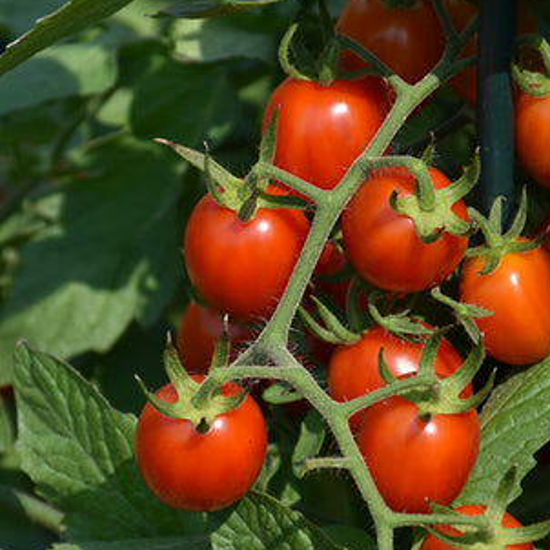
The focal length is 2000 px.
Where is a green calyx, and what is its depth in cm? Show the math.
Position in the image: (195, 390)
Edge pixels: (144, 392), (243, 388)
Size in pixels = √((243 − 144)² + (392 − 388)²) = 99 px
Physical size ≈ 2.1 cm
Depth = focal length × physical size ÷ size in pixels = 2000 × 2.1 ÷ 99 = 42.4 cm
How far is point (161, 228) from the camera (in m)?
0.624
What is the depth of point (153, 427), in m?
0.442
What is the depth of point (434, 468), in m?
0.435
